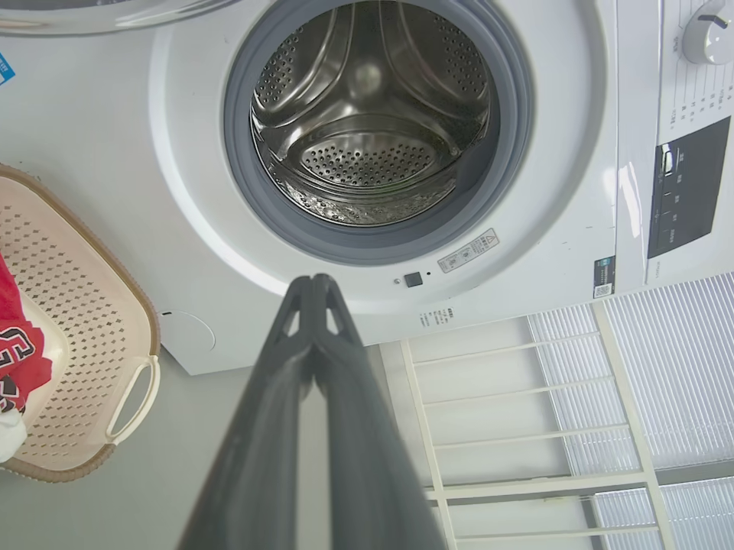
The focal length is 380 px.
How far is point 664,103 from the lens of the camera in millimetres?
402

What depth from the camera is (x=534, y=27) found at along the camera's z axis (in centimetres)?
36.5

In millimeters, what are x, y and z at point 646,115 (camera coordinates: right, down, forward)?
(288, -165, 408)

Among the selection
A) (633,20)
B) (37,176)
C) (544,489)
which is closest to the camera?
(633,20)

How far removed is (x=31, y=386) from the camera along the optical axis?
1.262ft

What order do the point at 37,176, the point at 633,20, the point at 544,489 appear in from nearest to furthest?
1. the point at 633,20
2. the point at 37,176
3. the point at 544,489

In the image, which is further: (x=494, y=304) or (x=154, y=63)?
(x=494, y=304)

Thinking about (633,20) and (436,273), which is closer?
(633,20)

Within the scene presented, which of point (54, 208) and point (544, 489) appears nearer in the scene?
point (54, 208)

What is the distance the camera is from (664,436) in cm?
156.5

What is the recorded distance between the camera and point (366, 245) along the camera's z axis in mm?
535

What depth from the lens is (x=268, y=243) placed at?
0.515 m

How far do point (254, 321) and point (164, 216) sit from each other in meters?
0.214

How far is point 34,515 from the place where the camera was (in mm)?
401

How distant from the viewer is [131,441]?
0.560 meters

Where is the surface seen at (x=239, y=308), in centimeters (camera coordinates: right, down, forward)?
(-19.9, 5.4, 57.0)

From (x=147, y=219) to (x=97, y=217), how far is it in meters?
0.076

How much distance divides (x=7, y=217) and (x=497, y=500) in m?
1.983

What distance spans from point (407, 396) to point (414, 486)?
2104 millimetres

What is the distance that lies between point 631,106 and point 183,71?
0.471 m

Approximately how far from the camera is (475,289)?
538 mm

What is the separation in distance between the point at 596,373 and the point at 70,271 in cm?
184.6

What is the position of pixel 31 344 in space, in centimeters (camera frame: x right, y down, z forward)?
(-37.0, 7.9, 36.8)
